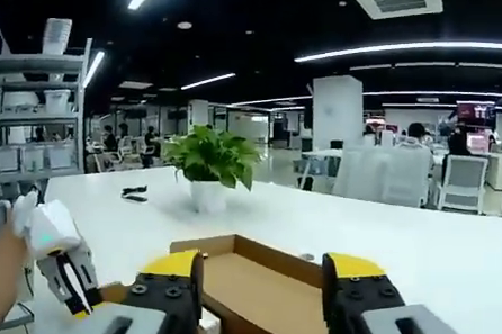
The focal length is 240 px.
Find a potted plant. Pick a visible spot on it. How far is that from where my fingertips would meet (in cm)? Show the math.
Where the fingertips would meet: at (275, 245), depth ≈ 12.8 cm
Potted plant: at (214, 160), depth ≈ 82.0 cm
Ahead = object depth - fingertip depth = 82.0 - 12.8 = 69.2 cm
Right of the fingertips ≈ -15.5 cm
Down from the fingertips ≈ -1.3 cm
Total distance = sqrt(ahead^2 + right^2 + down^2) = sqrt(69.2^2 + (-15.5)^2 + (-1.3)^2) = 70.9 cm
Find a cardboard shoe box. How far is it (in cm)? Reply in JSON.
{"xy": [261, 290], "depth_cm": 30.4}
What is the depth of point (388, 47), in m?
3.198
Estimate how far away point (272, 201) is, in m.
1.028
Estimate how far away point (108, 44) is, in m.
3.193
